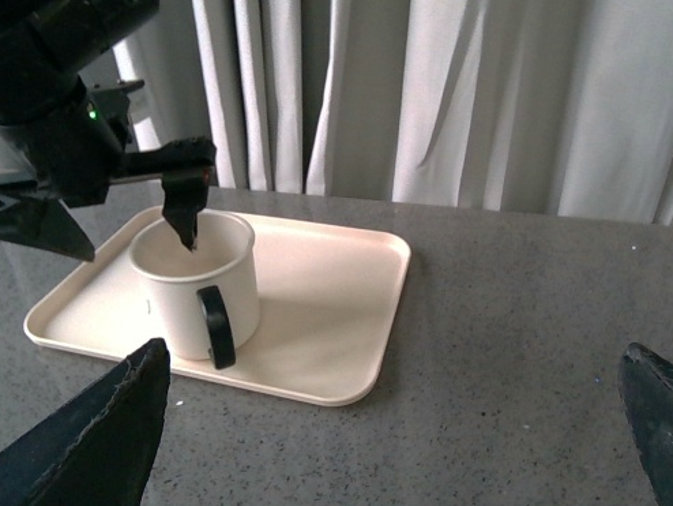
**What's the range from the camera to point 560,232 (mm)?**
579 mm

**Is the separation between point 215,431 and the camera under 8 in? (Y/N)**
N

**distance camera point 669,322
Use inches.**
18 in

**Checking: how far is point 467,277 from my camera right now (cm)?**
52 cm

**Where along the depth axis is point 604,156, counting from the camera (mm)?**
549 mm

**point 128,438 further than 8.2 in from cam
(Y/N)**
N

